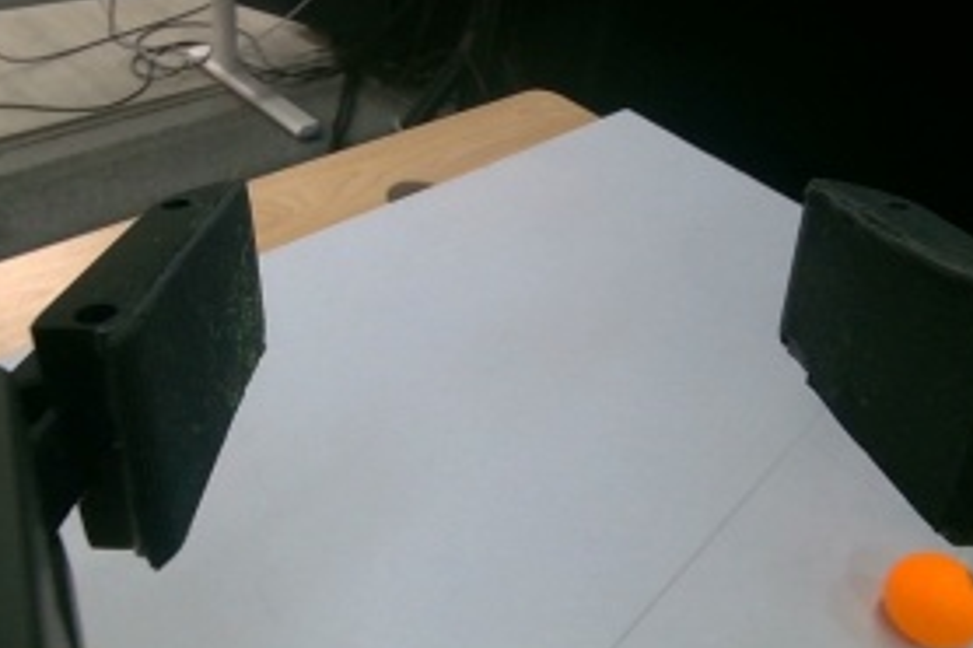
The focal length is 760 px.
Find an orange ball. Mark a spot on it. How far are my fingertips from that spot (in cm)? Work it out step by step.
Where the fingertips would meet: pixel (509, 261), depth ≈ 10.8 cm
Orange ball: pixel (936, 600), depth ≈ 32.2 cm
Forward = object depth - fingertip depth = 32.2 - 10.8 = 21.4 cm
Right of the fingertips ≈ 19.2 cm
Down from the fingertips ≈ 13.5 cm
Distance = √(forward² + right² + down²) = √(21.4² + 19.2² + 13.5²) = 31.8 cm
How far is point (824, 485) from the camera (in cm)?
40.7
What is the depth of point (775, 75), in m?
1.33
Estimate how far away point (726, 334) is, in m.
0.49
